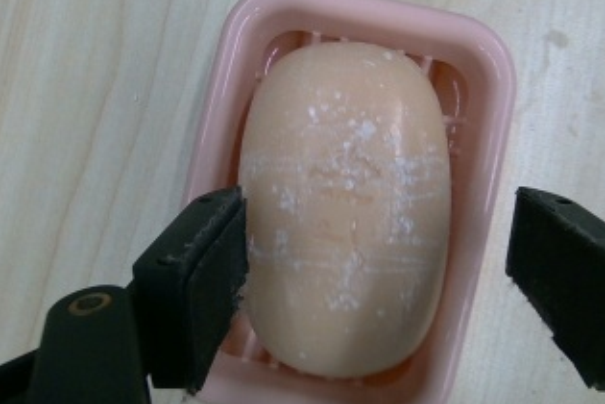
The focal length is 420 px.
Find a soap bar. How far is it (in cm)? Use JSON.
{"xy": [346, 154], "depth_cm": 10.3}
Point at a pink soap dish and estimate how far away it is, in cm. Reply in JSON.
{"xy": [292, 14], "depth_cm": 12.4}
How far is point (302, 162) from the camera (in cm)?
10.4
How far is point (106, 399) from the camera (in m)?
0.048
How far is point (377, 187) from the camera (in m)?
0.103
